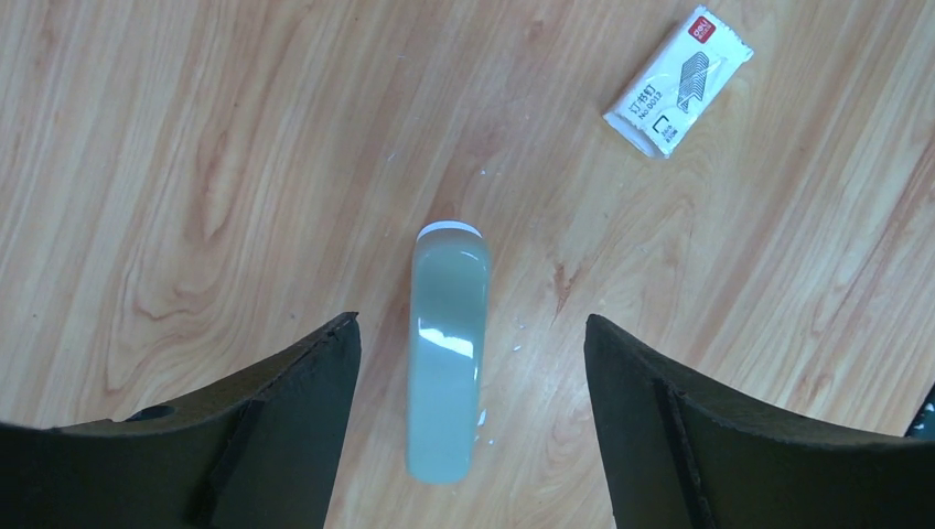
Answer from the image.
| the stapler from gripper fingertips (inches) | 1.3 |
